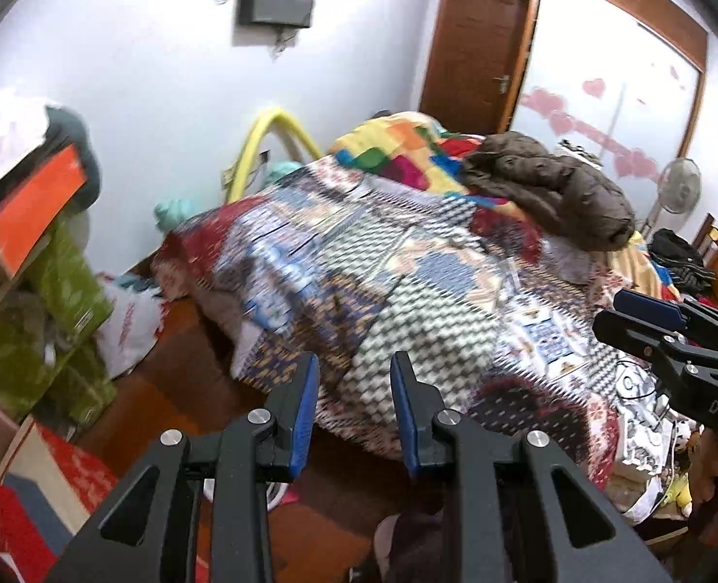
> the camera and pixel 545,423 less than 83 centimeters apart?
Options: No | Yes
Yes
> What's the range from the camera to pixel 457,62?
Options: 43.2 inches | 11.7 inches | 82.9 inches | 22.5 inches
82.9 inches
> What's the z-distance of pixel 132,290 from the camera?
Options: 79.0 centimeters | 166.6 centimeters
79.0 centimeters
